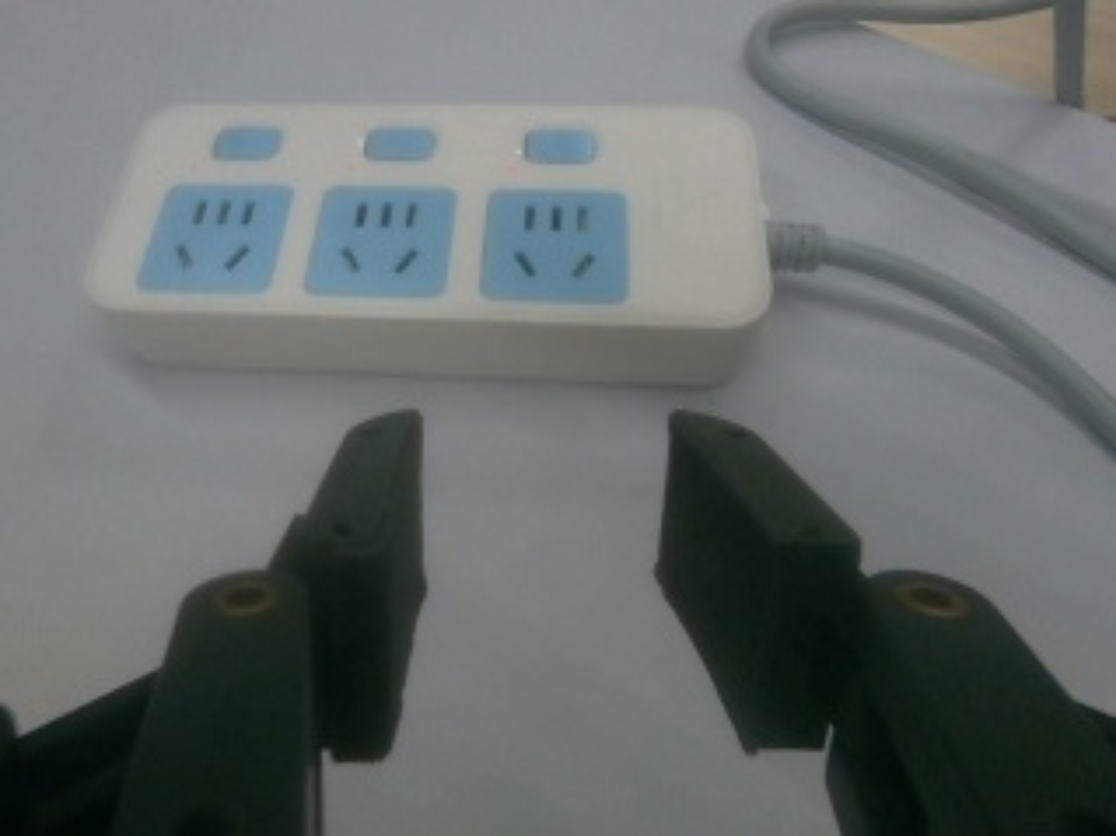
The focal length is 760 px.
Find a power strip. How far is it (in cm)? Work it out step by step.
Location: (449, 239)
Edges: (103, 236), (764, 248)
Apparent span = sqrt((764 - 103)^2 + (248 - 236)^2) = 661 px
Real span ≈ 16.4 cm
Depth = focal length * real span / apparent span = 760 * 16.4 / 661 = 18.9 cm
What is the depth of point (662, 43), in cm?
25.6
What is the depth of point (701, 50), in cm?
25.5
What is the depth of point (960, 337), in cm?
20.0
